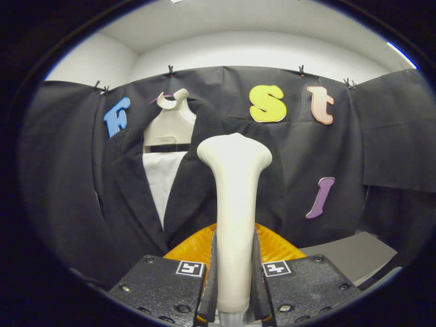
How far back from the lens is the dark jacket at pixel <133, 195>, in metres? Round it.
0.23 m
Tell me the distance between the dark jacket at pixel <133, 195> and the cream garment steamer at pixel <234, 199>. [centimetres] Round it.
20 cm
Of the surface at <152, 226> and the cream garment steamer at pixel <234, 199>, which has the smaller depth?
The cream garment steamer at pixel <234, 199>
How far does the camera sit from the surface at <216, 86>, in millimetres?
681 mm
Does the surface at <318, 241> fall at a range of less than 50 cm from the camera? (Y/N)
N
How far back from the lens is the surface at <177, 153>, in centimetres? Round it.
24 cm
